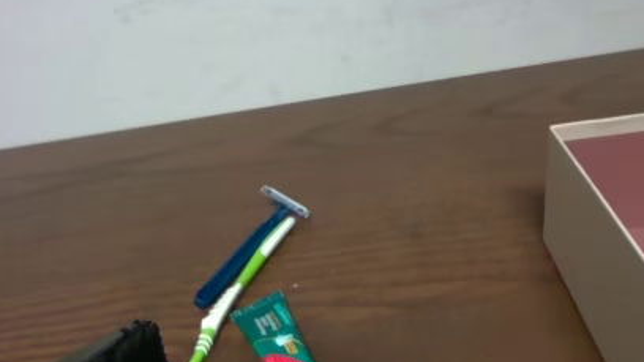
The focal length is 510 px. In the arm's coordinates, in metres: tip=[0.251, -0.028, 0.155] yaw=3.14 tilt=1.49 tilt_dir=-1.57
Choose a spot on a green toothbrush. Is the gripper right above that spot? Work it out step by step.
Green toothbrush: pixel (213, 318)
Where the gripper would land: below the picture
Gap right in the picture ≈ -0.127 m
Gap up in the picture ≈ 0.161 m
Picture right, in the arm's axes = (cos(yaw), sin(yaw)) = (cos(3.14), sin(3.14)) = (-1.000, 0.002)
Picture up, in the arm's axes = (-sin(yaw), cos(yaw)) = (-0.002, -1.000)
Move = gap right × picture right + gap up × picture up = -0.127 × (-1.000, 0.002) + 0.161 × (-0.002, -1.000) = (0.127, -0.161) m
New position = tip + move = (0.251, -0.028) + (0.127, -0.161) = (0.378, -0.189) m
Length of the move = √(0.127² + (-0.161)²) = 0.205 m
Lined up (within 0.02 m)? 0.205 ≥ 0.02, so no
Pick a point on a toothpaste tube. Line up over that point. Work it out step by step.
Toothpaste tube: pixel (262, 320)
Where the gripper would land: below the picture
Gap right in the picture ≈ -0.094 m
Gap up in the picture ≈ 0.155 m
Picture right, in the arm's axes = (cos(yaw), sin(yaw)) = (cos(3.14), sin(3.14)) = (-1.000, 0.002)
Picture up, in the arm's axes = (-sin(yaw), cos(yaw)) = (-0.002, -1.000)
Move = gap right × picture right + gap up × picture up = -0.094 × (-1.000, 0.002) + 0.155 × (-0.002, -1.000) = (0.094, -0.155) m
New position = tip + move = (0.251, -0.028) + (0.094, -0.155) = (0.345, -0.183) m
Length of the move = √(0.094² + (-0.155)²) = 0.181 m
Lined up before the move (within 0.02 m)? 0.181 ≥ 0.02, so no
